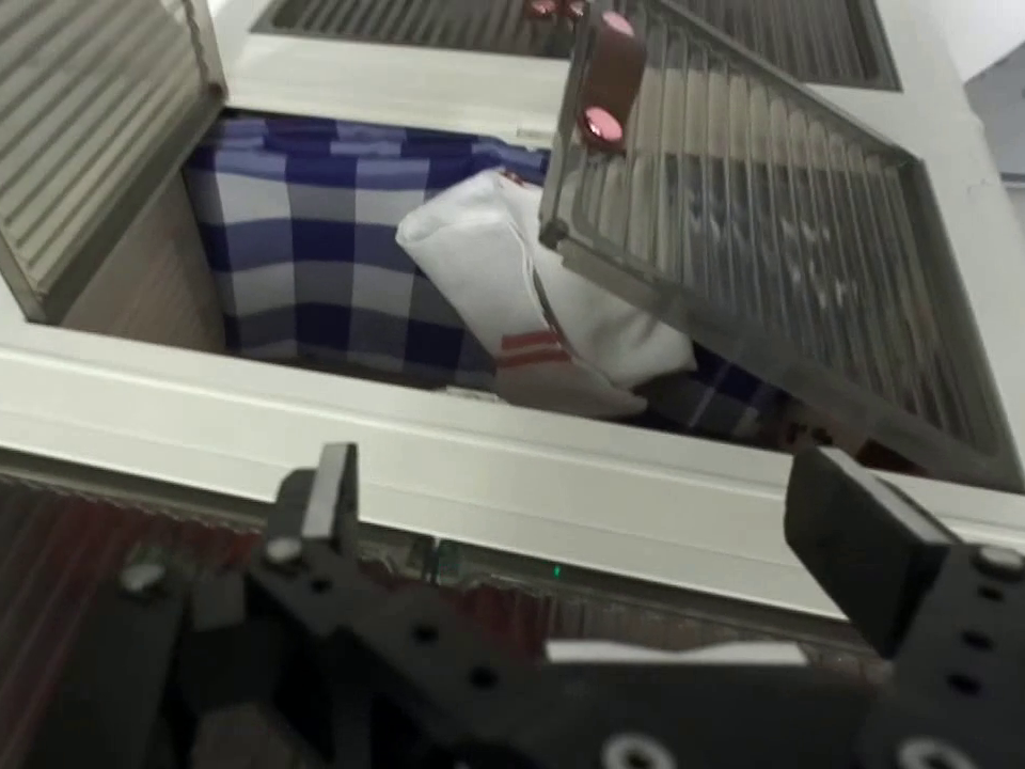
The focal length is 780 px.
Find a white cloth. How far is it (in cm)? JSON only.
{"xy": [580, 345], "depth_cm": 45.4}
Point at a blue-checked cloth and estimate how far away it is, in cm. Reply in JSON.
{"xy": [310, 185], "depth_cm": 48.4}
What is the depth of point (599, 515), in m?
0.266
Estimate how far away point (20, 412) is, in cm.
30.6
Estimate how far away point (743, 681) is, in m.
0.093
